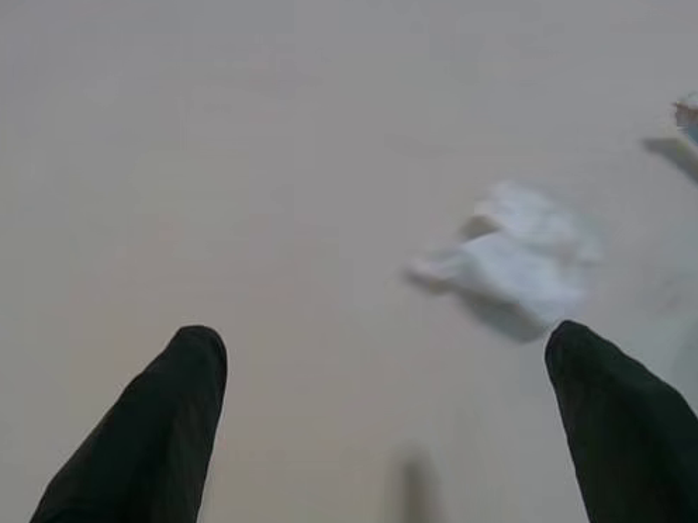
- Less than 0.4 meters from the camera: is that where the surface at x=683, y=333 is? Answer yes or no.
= yes
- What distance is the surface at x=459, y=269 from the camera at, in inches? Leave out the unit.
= 8.7
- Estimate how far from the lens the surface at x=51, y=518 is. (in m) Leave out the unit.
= 0.060
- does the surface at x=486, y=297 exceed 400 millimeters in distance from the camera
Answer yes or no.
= no
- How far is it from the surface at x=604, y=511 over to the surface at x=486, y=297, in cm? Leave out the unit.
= 13.6
